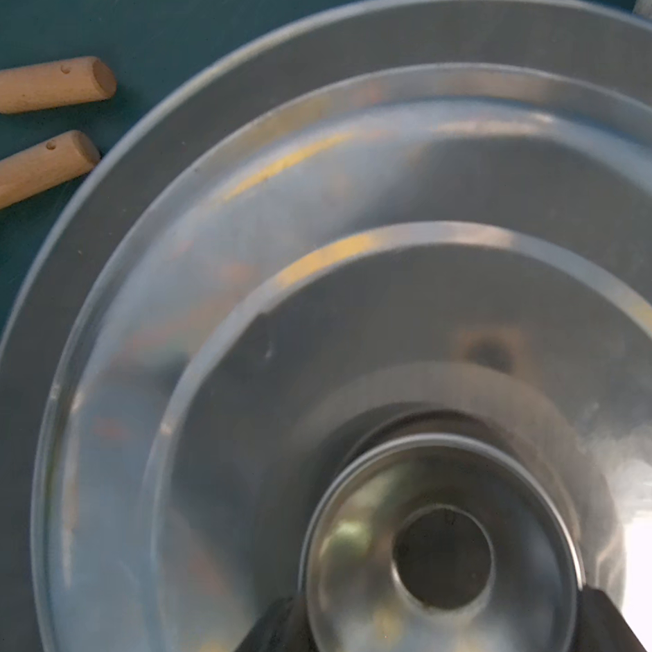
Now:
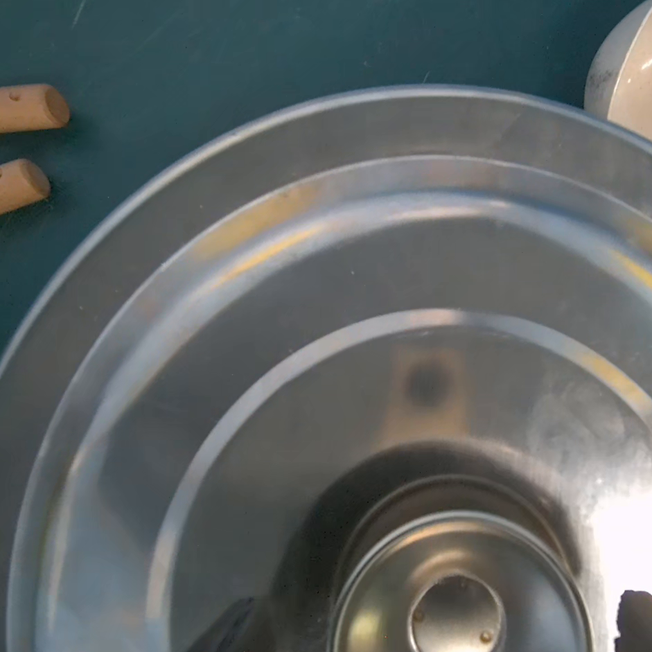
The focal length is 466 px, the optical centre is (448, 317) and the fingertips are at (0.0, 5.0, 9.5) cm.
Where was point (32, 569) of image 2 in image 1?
[44, 501]
